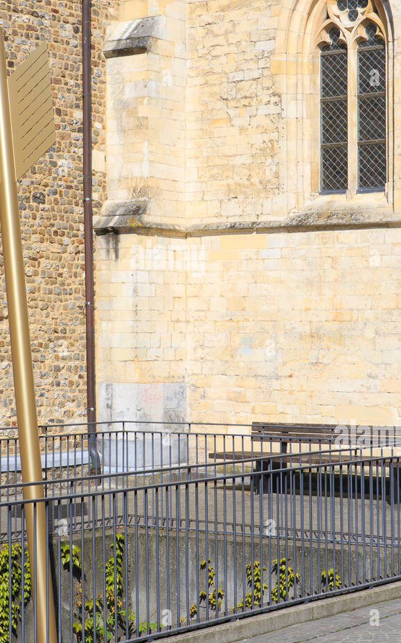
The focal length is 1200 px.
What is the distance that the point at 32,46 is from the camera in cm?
1683

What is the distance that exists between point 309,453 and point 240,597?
1.50 metres

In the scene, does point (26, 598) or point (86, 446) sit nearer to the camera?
point (26, 598)

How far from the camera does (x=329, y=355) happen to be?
55.2ft

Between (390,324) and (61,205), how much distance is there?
4.92m

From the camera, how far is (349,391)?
16639mm

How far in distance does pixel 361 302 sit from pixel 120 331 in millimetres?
3506

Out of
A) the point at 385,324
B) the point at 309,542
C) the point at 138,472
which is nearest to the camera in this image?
the point at 138,472

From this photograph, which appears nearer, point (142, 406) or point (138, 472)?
point (138, 472)

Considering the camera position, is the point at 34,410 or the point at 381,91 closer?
the point at 34,410

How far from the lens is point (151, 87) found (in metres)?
17.6

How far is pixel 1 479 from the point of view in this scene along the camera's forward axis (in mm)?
15219

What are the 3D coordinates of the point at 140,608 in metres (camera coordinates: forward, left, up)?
(11.71, 0.58, -2.77)

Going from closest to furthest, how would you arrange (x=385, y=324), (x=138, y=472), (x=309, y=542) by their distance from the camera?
1. (x=138, y=472)
2. (x=309, y=542)
3. (x=385, y=324)

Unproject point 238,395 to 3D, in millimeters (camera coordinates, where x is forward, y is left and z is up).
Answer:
(17618, -555, -1080)

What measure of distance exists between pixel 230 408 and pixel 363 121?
4.57 metres

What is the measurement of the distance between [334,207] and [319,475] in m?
8.24

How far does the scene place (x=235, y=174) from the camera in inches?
697

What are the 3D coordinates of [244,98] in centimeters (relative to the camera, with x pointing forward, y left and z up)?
(1760, -65, 327)

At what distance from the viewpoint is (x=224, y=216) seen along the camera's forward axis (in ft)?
58.3

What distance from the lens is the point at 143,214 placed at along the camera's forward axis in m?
17.2

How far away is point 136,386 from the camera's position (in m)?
17.4

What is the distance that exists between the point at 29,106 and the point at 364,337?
26.4 feet
